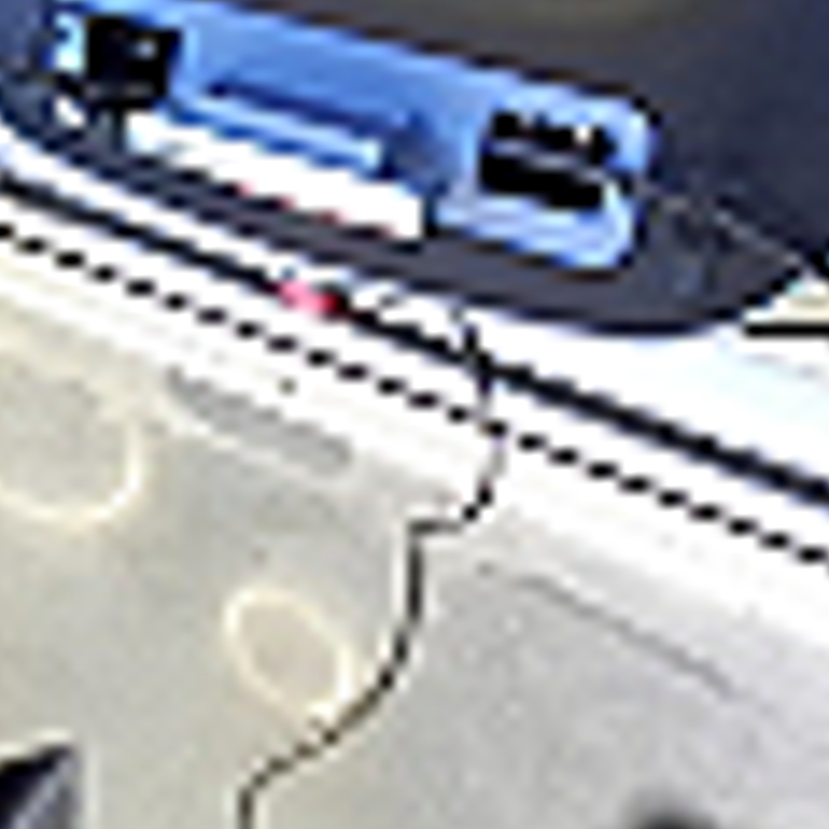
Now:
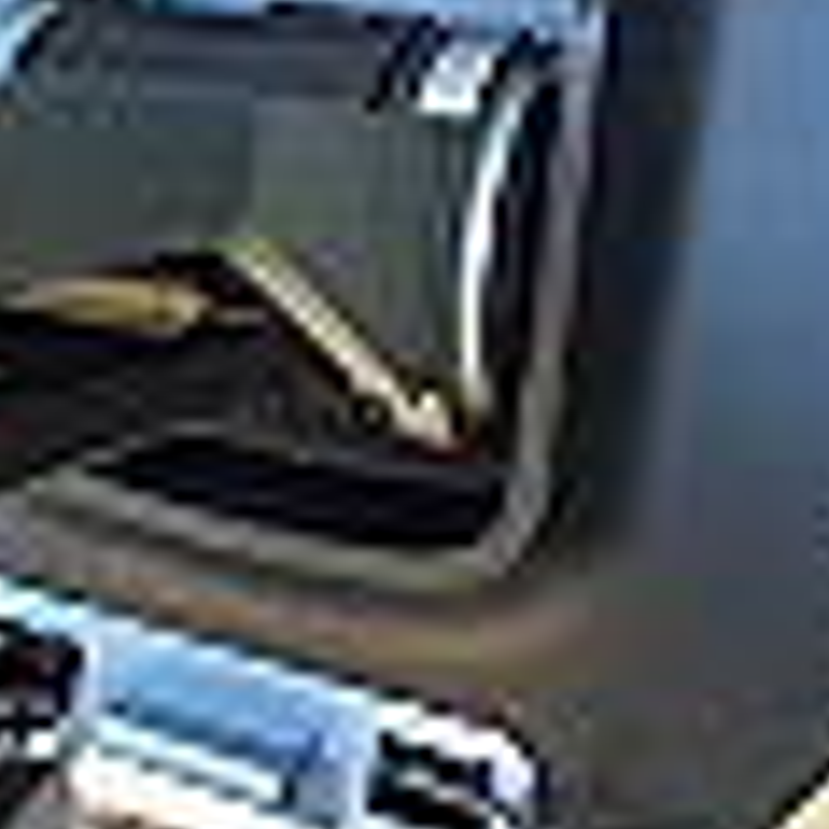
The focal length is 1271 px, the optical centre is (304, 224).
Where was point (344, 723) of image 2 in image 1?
[455, 102]
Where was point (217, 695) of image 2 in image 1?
[319, 76]
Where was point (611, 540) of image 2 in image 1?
out of view
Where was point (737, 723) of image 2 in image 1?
out of view
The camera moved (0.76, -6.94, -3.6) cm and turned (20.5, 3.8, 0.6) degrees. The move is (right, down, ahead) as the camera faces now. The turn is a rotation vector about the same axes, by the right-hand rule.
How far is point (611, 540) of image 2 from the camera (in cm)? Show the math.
Same point in image 1: out of view, so can't triangulate
Depth by eye ~ 41.0 cm
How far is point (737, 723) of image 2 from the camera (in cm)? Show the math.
Same point in image 1: out of view, so can't triangulate
Depth by eye ~ 39.7 cm
